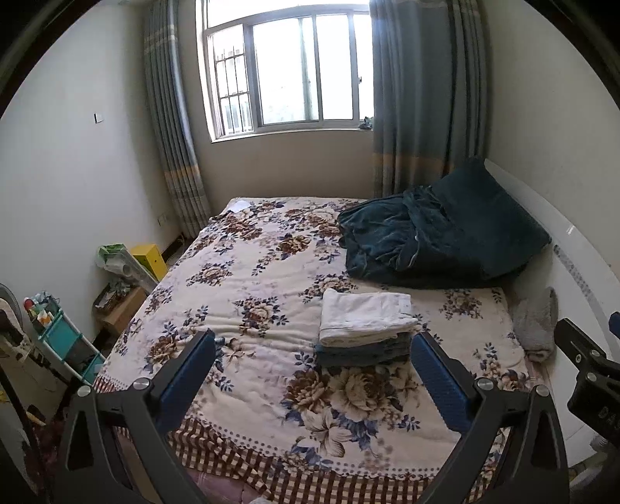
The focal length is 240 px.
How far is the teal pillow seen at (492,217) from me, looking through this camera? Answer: 874 millimetres
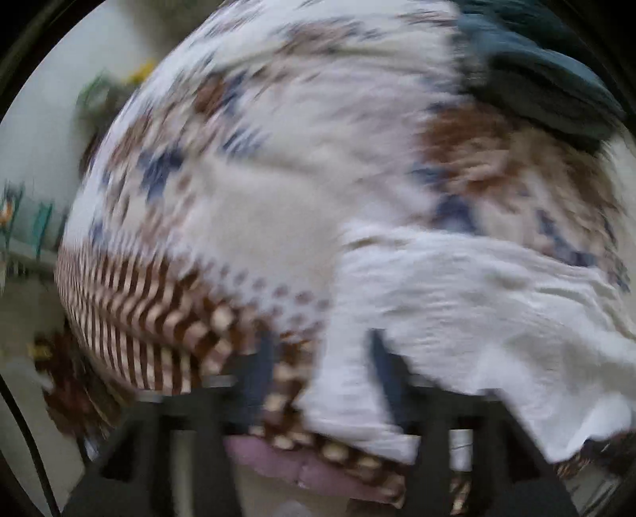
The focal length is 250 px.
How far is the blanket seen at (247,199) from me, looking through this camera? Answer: 234 millimetres
